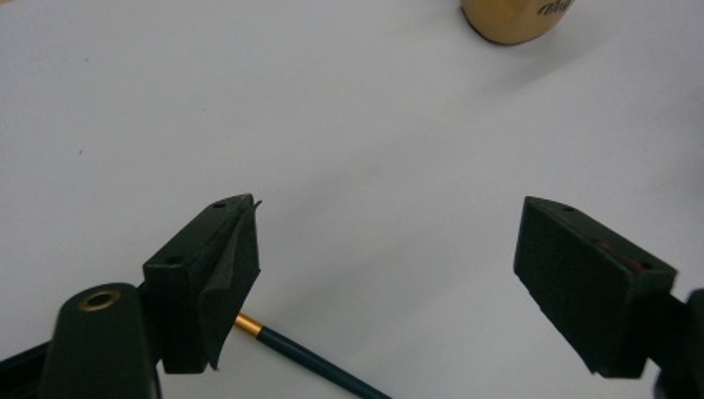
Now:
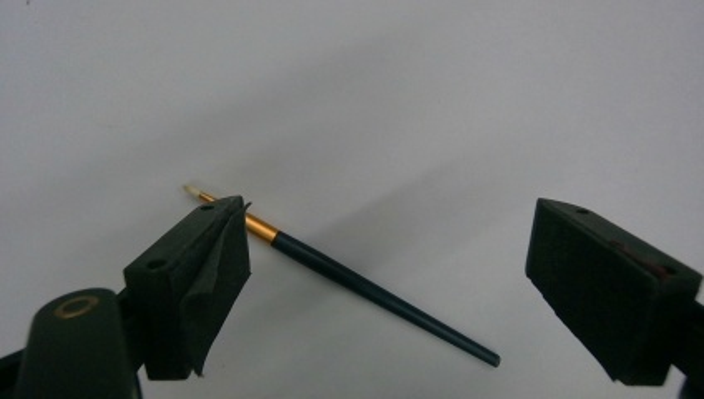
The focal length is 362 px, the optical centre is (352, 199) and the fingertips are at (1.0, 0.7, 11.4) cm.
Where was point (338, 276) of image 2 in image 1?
[315, 366]
